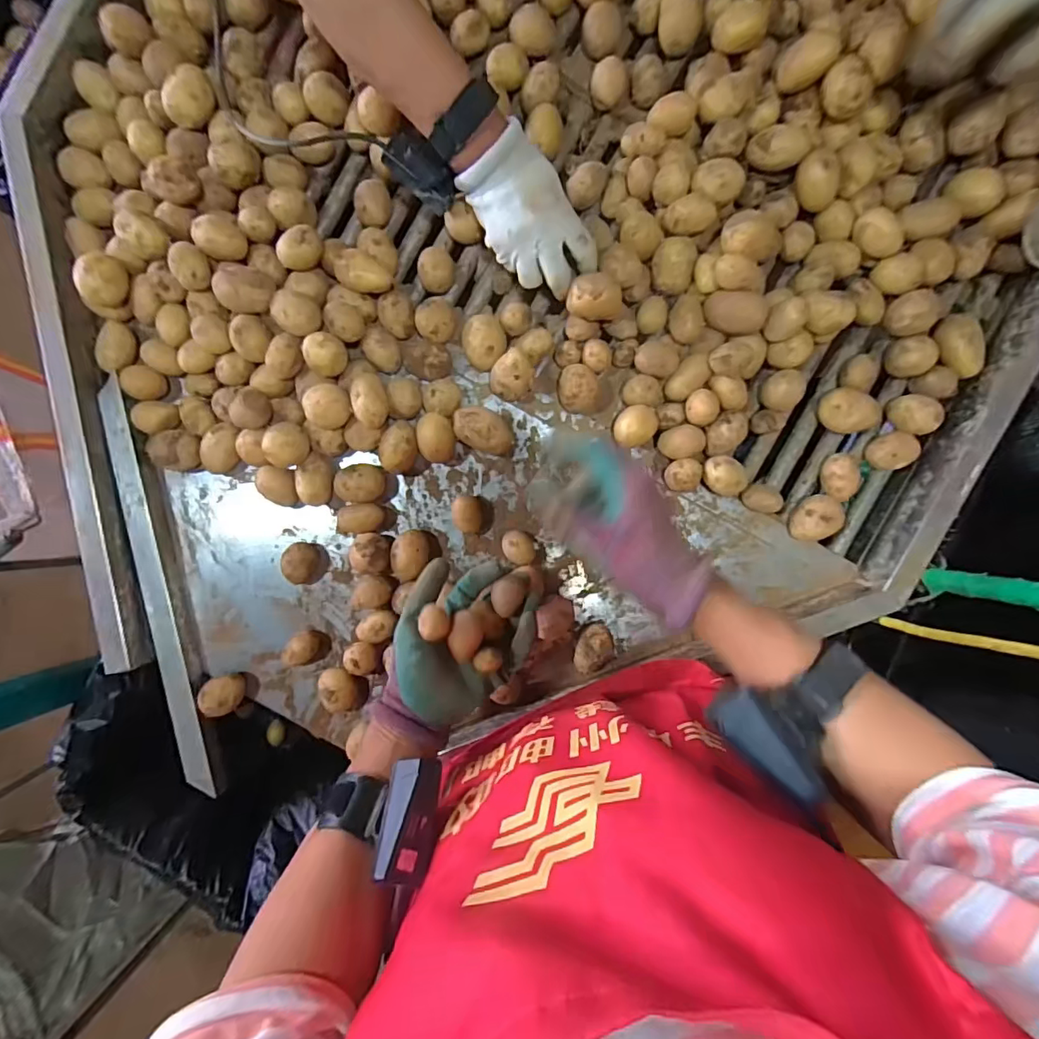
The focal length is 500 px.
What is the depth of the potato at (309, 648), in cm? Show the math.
Endpoints: (281, 655), (331, 641)
Actual span ≈ 5.3 cm
Apparent span = √((331 - 281)² + (655 - 641)²) = 52 px
Depth = focal length · actual span / apparent span = 500 · 5.3 / 52 = 51.0 cm
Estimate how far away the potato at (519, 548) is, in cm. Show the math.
Endpoints: (518, 530), (518, 567)
Actual span ≈ 3.8 cm
Apparent span = 567 - 530 = 37 px
Depth = focal length · actual span / apparent span = 500 · 3.8 / 37 = 51.4 cm
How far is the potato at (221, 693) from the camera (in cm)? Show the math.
Endpoints: (196, 696), (245, 696)
Actual span ≈ 5.1 cm
Apparent span = 245 - 196 = 49 px
Depth = focal length · actual span / apparent span = 500 · 5.1 / 49 = 52.0 cm
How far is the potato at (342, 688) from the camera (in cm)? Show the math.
Endpoints: (317, 690), (368, 690)
Actual span ≈ 5.4 cm
Apparent span = 368 - 317 = 51 px
Depth = focal length · actual span / apparent span = 500 · 5.4 / 51 = 52.9 cm
